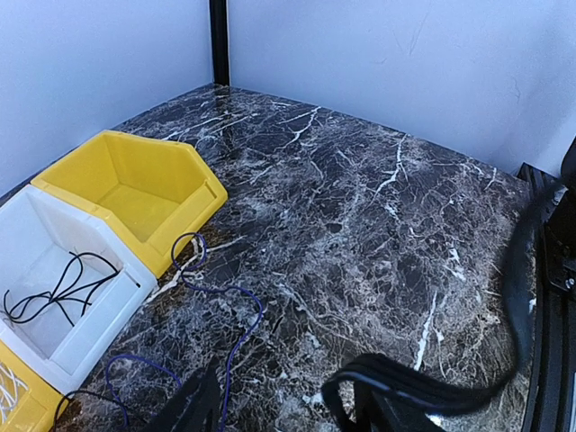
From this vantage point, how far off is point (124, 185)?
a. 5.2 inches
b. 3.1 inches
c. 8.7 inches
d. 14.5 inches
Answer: d.
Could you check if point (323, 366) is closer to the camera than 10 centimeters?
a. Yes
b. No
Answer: b.
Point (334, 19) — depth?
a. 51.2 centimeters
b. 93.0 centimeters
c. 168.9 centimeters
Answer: a.
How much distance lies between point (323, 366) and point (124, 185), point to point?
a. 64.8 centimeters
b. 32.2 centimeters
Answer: b.
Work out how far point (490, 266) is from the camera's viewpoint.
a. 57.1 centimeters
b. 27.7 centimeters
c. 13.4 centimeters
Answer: b.
